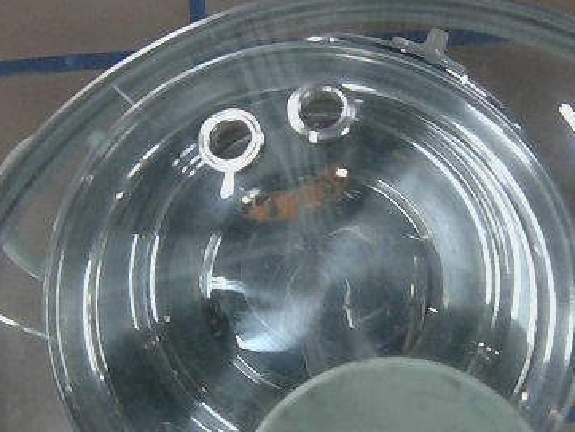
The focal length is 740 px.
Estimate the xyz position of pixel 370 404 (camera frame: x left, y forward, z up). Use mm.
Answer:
(-17, 153, -39)

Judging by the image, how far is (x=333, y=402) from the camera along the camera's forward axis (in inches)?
6.10

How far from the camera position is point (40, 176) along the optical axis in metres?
0.202

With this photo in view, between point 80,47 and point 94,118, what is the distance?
10.95 inches

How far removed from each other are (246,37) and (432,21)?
4.9cm

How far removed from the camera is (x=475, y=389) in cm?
15.6

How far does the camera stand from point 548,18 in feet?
0.627

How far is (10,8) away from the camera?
0.458 meters

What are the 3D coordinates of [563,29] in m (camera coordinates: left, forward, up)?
(-0.072, 0.191, 0.049)

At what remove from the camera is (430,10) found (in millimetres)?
194

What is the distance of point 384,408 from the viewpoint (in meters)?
0.151

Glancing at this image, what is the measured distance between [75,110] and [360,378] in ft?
0.331

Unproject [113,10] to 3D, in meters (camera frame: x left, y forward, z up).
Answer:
(0.102, 0.453, 0.121)

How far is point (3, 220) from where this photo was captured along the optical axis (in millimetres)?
203

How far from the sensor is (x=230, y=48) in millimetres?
199
